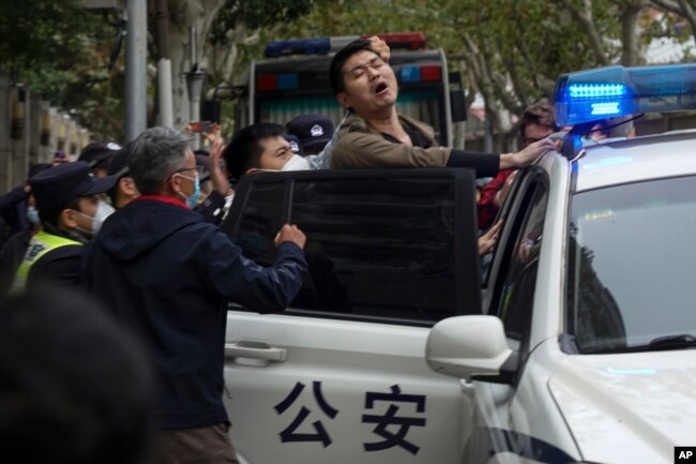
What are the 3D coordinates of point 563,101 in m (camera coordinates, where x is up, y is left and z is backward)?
(0.39, -0.65, -3.92)

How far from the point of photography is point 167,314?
152 inches

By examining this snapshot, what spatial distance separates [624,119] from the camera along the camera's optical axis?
419 cm

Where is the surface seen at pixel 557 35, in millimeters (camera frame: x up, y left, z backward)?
(4337, -4633, -29047)

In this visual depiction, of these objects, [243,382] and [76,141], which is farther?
[76,141]

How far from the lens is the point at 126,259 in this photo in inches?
154

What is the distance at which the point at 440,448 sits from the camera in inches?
154

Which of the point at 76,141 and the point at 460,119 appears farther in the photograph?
the point at 76,141

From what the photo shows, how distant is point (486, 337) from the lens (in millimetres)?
3137

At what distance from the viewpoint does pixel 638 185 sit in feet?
11.7

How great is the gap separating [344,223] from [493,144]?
117 ft

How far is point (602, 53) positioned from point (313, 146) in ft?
55.4

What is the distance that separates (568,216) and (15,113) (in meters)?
14.7

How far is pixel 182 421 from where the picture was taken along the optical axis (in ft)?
12.6

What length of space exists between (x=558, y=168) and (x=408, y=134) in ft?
3.88

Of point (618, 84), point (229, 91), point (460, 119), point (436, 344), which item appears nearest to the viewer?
point (436, 344)

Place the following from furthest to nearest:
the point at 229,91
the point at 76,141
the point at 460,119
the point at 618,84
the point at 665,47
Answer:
the point at 665,47
the point at 76,141
the point at 229,91
the point at 460,119
the point at 618,84

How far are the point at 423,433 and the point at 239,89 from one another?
12059 millimetres

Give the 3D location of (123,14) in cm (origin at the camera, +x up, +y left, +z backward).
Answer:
(173, 179, -1045)

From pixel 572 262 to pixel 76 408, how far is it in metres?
2.33

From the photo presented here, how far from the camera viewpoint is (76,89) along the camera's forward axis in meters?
28.2

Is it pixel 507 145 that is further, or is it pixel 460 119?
pixel 507 145

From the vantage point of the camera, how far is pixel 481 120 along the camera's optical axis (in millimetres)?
53125
